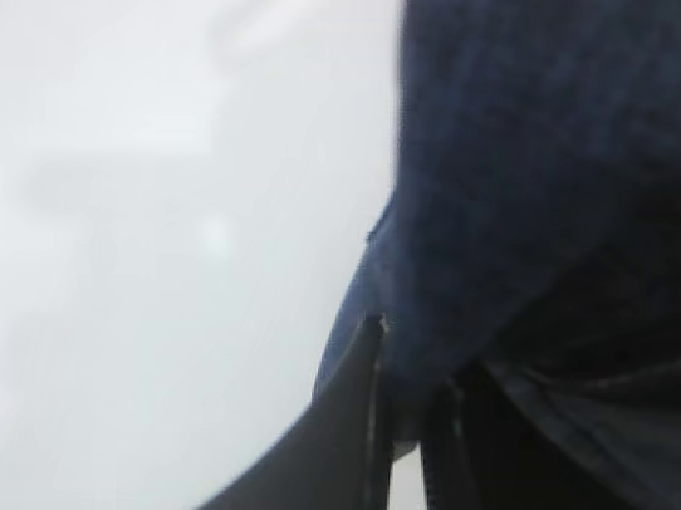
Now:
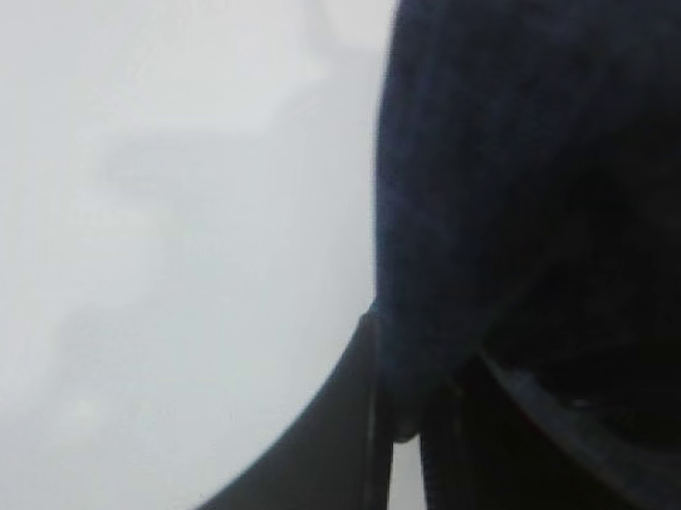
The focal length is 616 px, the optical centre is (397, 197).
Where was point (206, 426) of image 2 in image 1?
[116, 451]
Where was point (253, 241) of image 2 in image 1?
[162, 279]
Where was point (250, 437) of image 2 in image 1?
[158, 459]
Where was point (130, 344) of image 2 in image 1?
[42, 379]
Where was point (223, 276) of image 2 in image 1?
[133, 313]
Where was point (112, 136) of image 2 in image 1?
[25, 182]
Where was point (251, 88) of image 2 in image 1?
[163, 136]
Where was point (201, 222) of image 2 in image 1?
[112, 263]
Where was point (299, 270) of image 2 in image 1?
[206, 304]
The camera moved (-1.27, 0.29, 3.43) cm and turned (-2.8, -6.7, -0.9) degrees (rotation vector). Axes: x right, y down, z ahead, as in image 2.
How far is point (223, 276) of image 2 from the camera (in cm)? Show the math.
In image 1: (133, 313)
Lens distortion: small
With the camera's turn undone = (133, 313) rotated by (2.8, 6.7, 0.9) degrees = (215, 275)
Parallax in x = 215 - 223 = -8 px, too small to triangulate
Depth ~ 24.4 cm
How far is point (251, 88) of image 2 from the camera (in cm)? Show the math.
In image 1: (163, 136)
Lens distortion: small
With the camera's turn undone = (163, 136) rotated by (2.8, 6.7, 0.9) degrees = (242, 105)
Parallax in y = 105 - 88 = 17 px
Pixels from centre = 105 - 197 = -92 px
Depth = (focal length * move down - pixels from centre * move ahead) / parallax = (616 * 0.29 - (-92) * 3.43) / 17 = (178.64 - (-315.56)) / 17 = 494.2 / 17 = 29.1 cm
